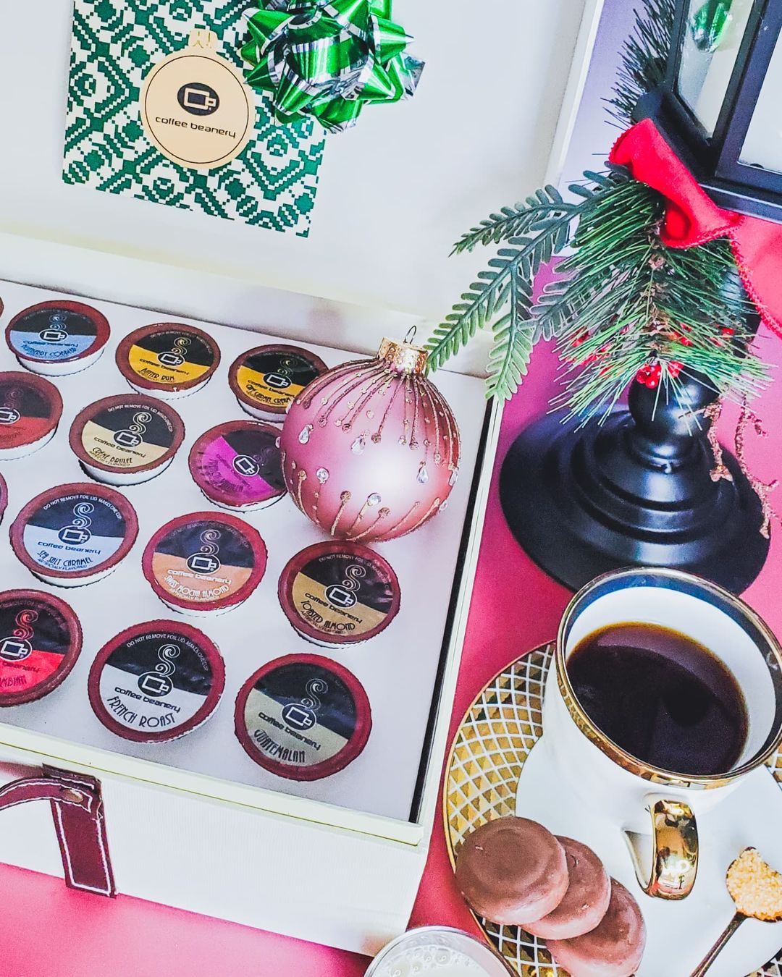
Question: Estimate the pink glass ornament at [371, 446]'s real width, not how big it looks in the image. [mm]
Answer: 68 millimetres

Question: Find which of the k-cup pod at [303, 717] and the black lantern base at [628, 503] lies farther from the camera.
Answer: the black lantern base

Question: Can you tell whether the k-cup pod at [303, 717] is broader than 90 millimetres? Return a boolean.
Answer: false

Question: The black lantern base at [628, 503] length? [mm]
Answer: 122 millimetres

Question: Tell me the actual length of the black coffee in mug at [661, 697]. [mm]
Answer: 74 millimetres

